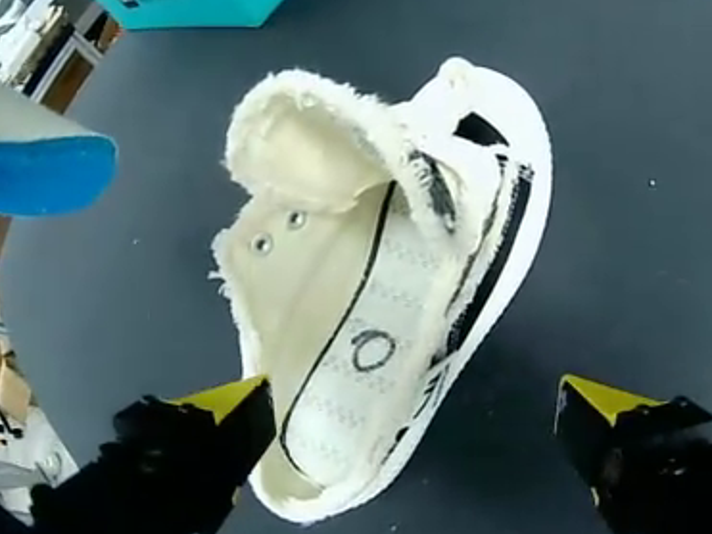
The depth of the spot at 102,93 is 0.452 m.
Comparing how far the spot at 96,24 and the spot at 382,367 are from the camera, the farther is the spot at 96,24.
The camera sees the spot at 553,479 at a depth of 0.173 m.
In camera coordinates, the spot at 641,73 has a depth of 0.211 m.
